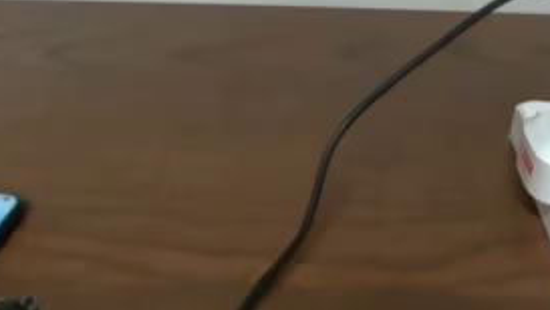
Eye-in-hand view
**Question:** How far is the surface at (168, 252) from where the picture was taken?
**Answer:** The surface at (168, 252) sits about 35.3 cm away.

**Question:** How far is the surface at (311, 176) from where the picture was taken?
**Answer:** The surface at (311, 176) sits about 40.2 cm away.

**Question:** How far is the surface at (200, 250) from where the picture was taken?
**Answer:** The surface at (200, 250) sits about 35.2 cm away.

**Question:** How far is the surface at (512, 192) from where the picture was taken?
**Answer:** The surface at (512, 192) sits about 38.3 cm away.

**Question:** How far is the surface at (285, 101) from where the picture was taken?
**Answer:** The surface at (285, 101) sits about 47.4 cm away.

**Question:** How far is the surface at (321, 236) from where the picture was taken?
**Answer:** The surface at (321, 236) sits about 35.9 cm away.

